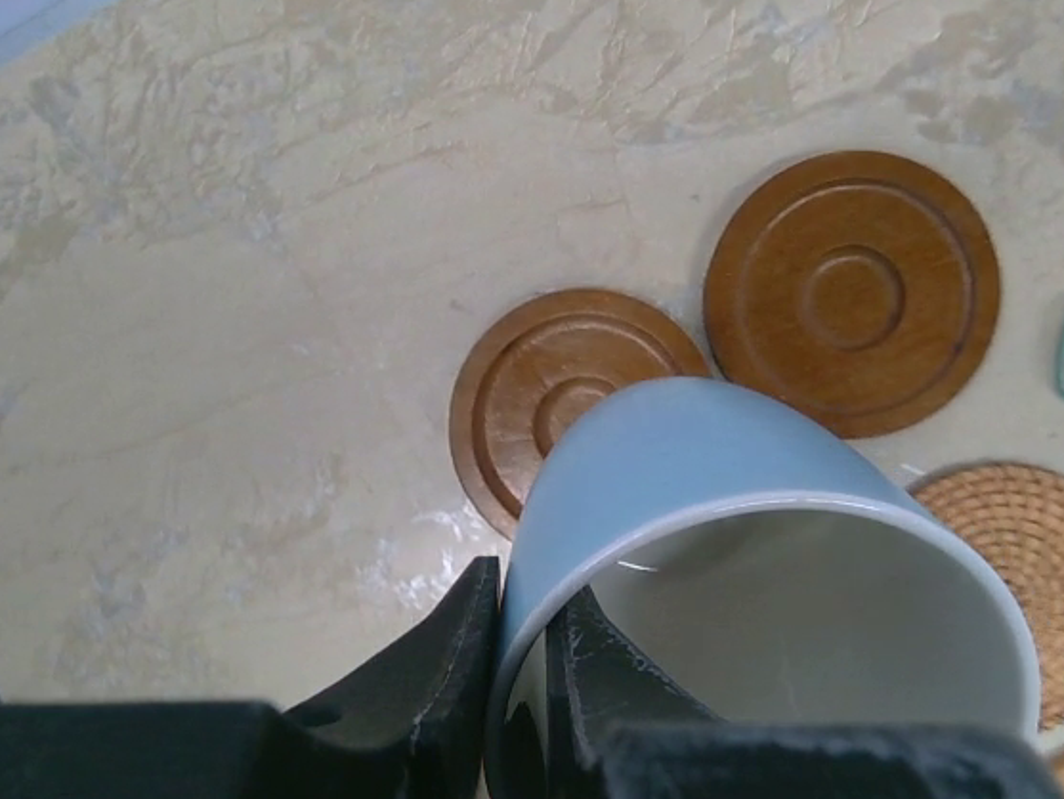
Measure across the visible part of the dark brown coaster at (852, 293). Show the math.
Physical size ≈ 10.8 cm
Opposite edges: (730, 224), (984, 353)
Apparent size = √((984 − 730)² + (353 − 224)²) = 285 px
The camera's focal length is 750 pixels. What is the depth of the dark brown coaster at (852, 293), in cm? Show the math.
Distance from the camera = focal length × physical size ÷ apparent size = 750 × 10.8 ÷ 285 = 28.4 cm
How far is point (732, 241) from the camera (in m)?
0.286
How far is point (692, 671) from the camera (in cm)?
17.9
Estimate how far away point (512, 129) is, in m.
0.304
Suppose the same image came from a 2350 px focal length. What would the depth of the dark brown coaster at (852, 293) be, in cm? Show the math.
Distance from the camera = focal length × physical size ÷ apparent size = 2350 × 10.8 ÷ 285 = 89.1 cm
